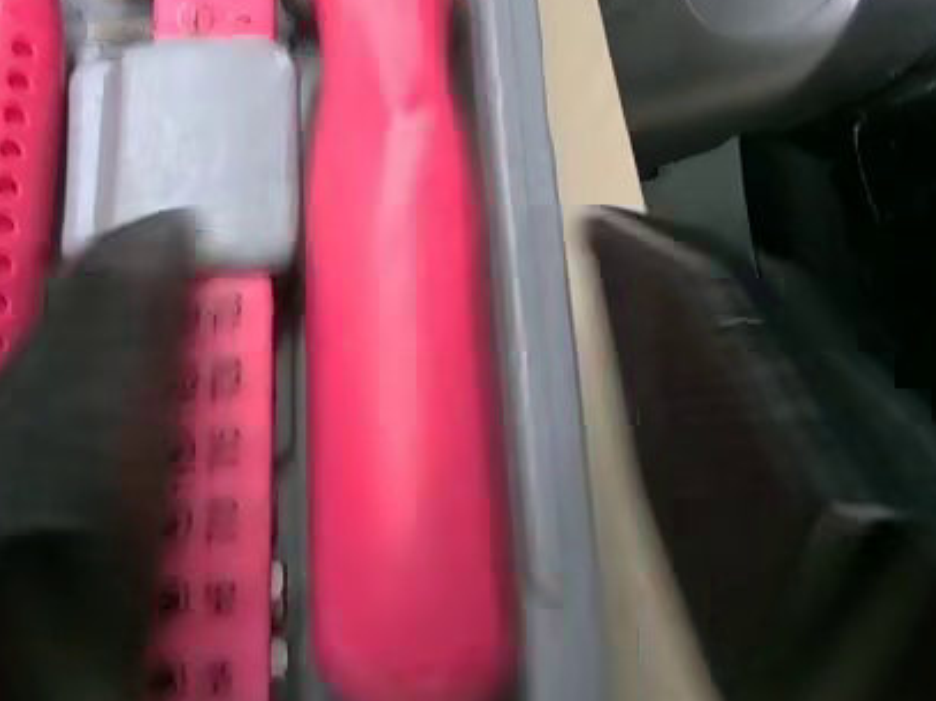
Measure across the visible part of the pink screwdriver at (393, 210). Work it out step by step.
Actual size ~ 2.0 cm
Opposite edges: (306, 212), (479, 209)
Size in the image = sqrt((479 - 306)**2 + (212 - 209)**2) = 173 px
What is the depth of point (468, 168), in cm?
10.5
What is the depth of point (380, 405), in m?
0.089
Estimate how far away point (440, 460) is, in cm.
8.6
